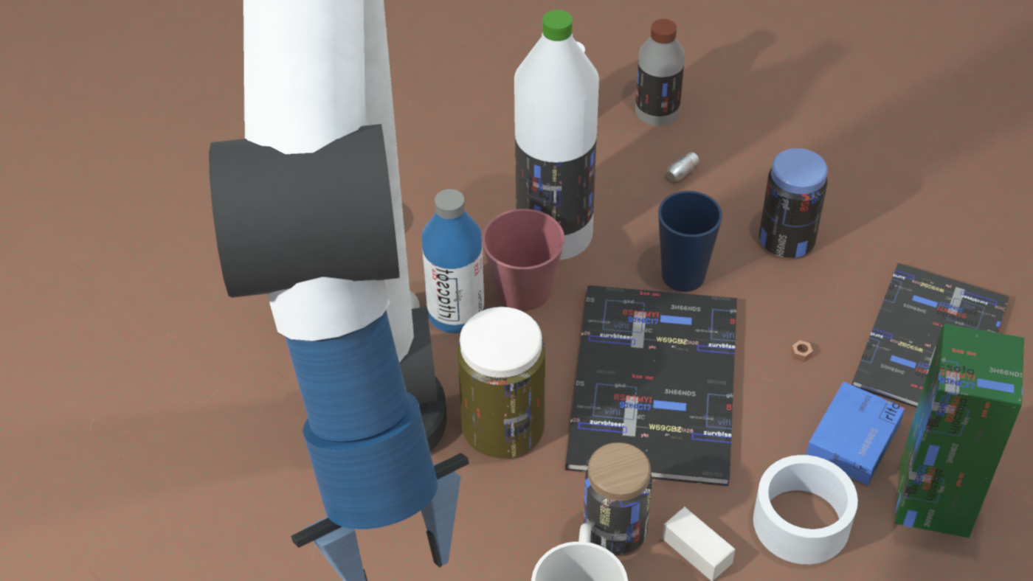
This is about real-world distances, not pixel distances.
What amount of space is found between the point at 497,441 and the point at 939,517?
43.6 centimetres

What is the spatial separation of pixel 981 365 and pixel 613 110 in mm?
682

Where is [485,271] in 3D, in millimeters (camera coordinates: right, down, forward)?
(-35, -21, 1740)

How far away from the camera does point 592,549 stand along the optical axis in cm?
141.9

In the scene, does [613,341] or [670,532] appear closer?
[670,532]

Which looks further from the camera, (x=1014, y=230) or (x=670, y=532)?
(x=1014, y=230)

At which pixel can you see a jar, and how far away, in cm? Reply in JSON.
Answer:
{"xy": [502, 382], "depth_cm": 147.3}

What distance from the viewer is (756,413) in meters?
1.607

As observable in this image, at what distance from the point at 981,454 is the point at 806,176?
1.293ft

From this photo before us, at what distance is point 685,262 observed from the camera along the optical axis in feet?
5.486

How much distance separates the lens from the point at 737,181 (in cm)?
183.0

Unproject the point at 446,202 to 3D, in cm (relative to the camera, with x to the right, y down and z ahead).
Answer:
(-7.1, -8.9, 156.6)

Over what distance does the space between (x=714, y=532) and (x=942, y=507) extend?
8.64 inches

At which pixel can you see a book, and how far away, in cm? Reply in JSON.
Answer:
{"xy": [657, 381], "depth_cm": 162.1}

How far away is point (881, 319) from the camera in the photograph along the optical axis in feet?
5.500

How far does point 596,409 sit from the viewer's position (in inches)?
62.89

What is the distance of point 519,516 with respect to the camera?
5.009 feet

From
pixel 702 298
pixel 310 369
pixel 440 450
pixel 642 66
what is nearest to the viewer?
pixel 310 369

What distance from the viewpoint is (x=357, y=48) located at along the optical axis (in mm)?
936
